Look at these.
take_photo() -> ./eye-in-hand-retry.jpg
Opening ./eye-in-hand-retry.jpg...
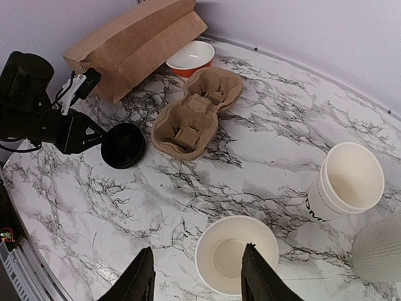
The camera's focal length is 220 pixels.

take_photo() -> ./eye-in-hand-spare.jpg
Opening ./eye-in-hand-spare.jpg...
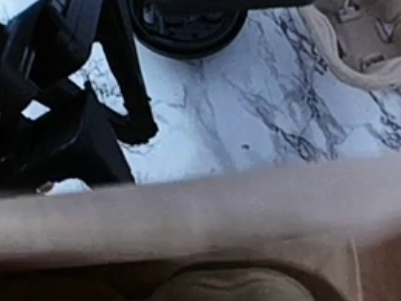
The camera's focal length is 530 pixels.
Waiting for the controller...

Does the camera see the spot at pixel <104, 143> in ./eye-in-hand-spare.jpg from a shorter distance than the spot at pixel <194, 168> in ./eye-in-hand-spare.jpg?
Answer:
Yes
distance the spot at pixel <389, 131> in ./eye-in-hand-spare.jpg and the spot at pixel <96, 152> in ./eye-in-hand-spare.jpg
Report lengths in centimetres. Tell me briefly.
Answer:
Close to 28.1 cm.
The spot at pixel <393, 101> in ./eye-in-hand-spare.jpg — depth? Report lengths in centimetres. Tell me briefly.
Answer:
About 38.1 cm.
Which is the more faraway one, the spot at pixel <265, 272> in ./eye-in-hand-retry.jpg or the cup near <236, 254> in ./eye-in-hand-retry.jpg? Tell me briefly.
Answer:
The cup near <236, 254> in ./eye-in-hand-retry.jpg is farther.
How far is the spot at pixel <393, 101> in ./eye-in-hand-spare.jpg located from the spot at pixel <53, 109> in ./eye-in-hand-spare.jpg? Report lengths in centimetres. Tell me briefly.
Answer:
About 29.4 cm apart.
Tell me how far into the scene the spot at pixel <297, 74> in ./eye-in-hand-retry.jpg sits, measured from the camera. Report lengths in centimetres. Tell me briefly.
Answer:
Its depth is about 46.9 cm.
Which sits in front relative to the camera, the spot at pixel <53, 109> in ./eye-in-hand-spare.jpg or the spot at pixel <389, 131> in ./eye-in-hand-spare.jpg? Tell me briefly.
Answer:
The spot at pixel <53, 109> in ./eye-in-hand-spare.jpg is closer to the camera.
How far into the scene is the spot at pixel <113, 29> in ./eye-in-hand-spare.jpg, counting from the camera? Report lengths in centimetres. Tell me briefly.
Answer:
The spot at pixel <113, 29> in ./eye-in-hand-spare.jpg sits about 20.3 cm away.
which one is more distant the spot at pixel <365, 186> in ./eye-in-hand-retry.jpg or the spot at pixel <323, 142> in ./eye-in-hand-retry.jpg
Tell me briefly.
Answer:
The spot at pixel <323, 142> in ./eye-in-hand-retry.jpg, by depth.
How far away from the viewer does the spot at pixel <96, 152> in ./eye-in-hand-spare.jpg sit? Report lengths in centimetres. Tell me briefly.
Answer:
14.8 cm.
